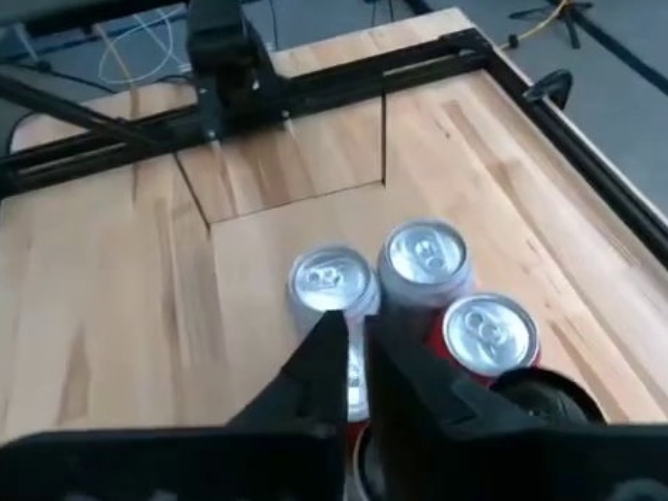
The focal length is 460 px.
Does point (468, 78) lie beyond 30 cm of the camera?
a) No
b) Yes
b
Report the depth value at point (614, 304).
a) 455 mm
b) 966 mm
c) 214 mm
a
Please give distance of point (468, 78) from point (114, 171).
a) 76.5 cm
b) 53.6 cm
b
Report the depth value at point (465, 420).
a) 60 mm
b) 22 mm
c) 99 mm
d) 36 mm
a
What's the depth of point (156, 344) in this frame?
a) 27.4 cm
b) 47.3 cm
b
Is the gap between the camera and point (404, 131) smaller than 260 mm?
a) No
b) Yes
a
